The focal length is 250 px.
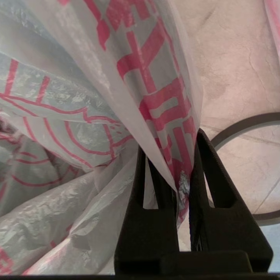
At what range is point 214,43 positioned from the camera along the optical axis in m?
0.308

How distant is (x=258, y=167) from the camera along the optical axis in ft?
1.414

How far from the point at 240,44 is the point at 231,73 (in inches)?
1.58

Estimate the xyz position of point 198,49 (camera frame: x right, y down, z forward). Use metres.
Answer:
(0.075, -0.116, 0.315)

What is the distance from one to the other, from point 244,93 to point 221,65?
0.059 meters

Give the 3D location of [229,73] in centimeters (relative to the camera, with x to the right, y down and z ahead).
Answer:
(12.2, -9.1, 33.5)

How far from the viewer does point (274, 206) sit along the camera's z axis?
0.489 m

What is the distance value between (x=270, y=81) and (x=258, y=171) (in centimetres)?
17.0

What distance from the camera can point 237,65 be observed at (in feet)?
1.074

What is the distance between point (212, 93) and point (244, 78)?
4.6 cm

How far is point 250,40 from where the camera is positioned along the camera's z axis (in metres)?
0.305

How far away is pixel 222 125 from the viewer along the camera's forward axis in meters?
0.385

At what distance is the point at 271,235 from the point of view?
52.6cm

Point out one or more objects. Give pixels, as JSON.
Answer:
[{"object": "new bag", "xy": [146, 78]}]

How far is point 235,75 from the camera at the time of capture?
0.336 m
